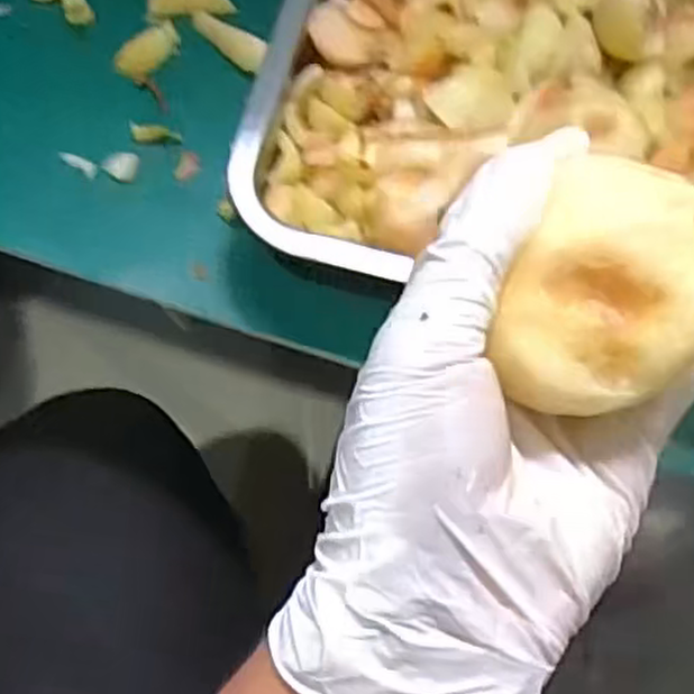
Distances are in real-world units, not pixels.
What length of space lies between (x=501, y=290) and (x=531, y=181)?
0.029m

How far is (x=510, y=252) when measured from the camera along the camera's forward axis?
0.699 feet

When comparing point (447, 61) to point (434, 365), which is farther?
point (447, 61)

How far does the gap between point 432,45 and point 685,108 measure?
0.115m

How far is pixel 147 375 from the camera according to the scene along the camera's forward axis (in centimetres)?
128.1

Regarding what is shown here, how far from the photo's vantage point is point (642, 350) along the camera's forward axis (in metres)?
0.223

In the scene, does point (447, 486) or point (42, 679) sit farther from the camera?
point (42, 679)

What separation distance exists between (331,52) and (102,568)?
30.7 centimetres

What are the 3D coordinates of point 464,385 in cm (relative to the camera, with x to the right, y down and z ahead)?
(2.8, 1.0, 20.9)

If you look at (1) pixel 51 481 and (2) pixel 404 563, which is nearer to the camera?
(2) pixel 404 563

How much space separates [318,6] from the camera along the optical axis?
0.436 metres

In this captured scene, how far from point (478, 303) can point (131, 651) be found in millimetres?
367

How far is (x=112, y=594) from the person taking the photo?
0.475 meters

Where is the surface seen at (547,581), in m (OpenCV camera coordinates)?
(0.049, 0.059, 0.213)

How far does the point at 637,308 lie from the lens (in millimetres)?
220

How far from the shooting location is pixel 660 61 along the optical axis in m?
0.381

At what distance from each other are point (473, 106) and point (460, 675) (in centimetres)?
25.1

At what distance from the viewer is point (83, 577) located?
0.466 meters

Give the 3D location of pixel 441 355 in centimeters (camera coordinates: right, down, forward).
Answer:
(2.2, 0.3, 20.9)

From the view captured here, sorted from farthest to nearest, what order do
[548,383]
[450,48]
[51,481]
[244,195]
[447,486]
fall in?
1. [51,481]
2. [450,48]
3. [244,195]
4. [548,383]
5. [447,486]

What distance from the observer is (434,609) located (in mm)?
205

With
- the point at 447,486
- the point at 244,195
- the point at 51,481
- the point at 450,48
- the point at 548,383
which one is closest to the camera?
the point at 447,486

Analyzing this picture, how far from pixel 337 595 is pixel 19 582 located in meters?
0.298
